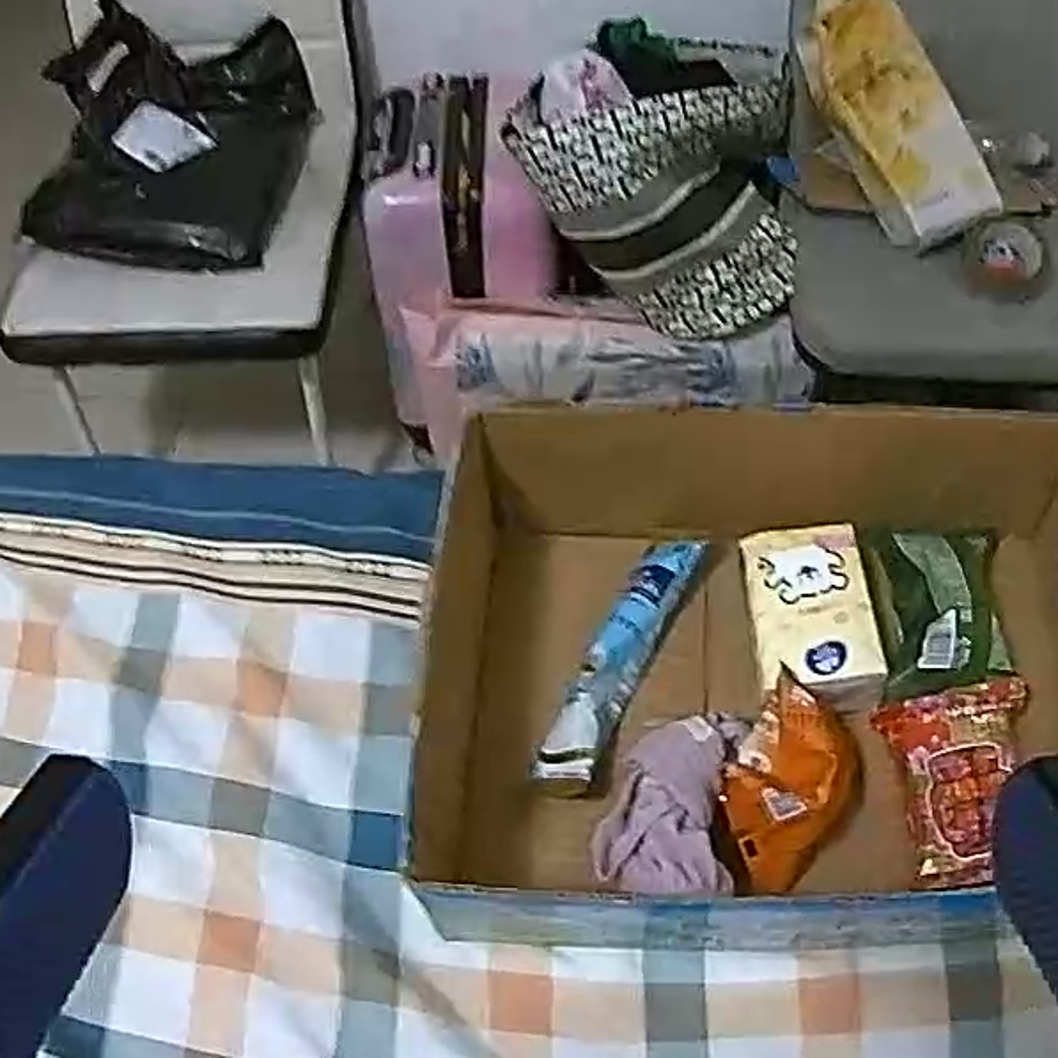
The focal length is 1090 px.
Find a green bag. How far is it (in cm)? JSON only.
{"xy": [938, 601], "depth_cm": 52.8}
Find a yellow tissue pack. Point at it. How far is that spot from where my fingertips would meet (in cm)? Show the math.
Where the fingertips would meet: at (548, 730), depth ~ 13.1 cm
Yellow tissue pack: at (809, 614), depth ~ 53.4 cm
Ahead = object depth - fingertip depth = 53.4 - 13.1 = 40.3 cm
Right of the fingertips ~ 13.0 cm
Down from the fingertips ~ 4.9 cm
Straight-line distance = sqrt(ahead**2 + right**2 + down**2) = sqrt(40.3**2 + 13.0**2 + 4.9**2) = 42.6 cm
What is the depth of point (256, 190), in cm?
123.3
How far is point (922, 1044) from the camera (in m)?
0.433
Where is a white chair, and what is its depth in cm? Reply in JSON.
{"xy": [204, 307], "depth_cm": 118.4}
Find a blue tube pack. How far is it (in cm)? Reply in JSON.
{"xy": [622, 663], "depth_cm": 54.5}
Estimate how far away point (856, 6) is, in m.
1.163
